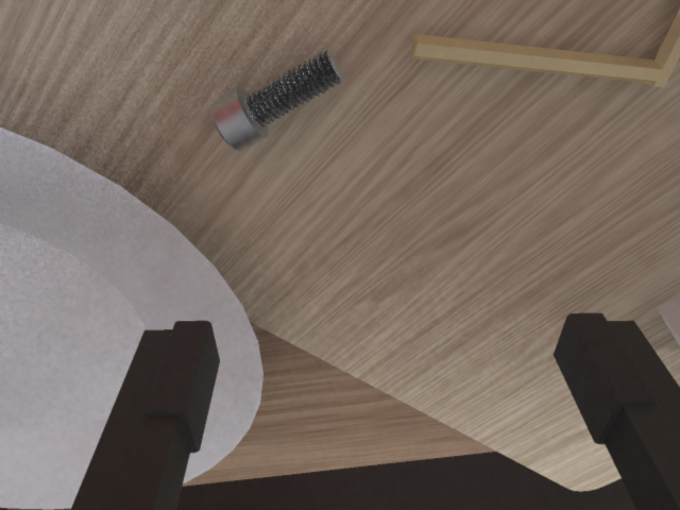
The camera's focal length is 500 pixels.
Input: Give the straight-line distance between the hex key @ (555, 57) and the tool tip. [m]
Output: Distance is 0.090 m.
Input: Looking down the gripper's axis, how far ahead of the tips is the bolt @ (272, 101)? [m]
Output: Around 0.047 m to go.
Input: What direction, left or right, puts the gripper in line with the bolt @ (272, 101)?
Output: Hmm, left.
Input: Q: how far are the fingertips from point (186, 159)? [m]
Output: Point (186, 159) is 0.085 m away.
Input: Point (363, 303) vs. point (6, 341) — which is nearer the gripper?
Output: The answer is point (363, 303).
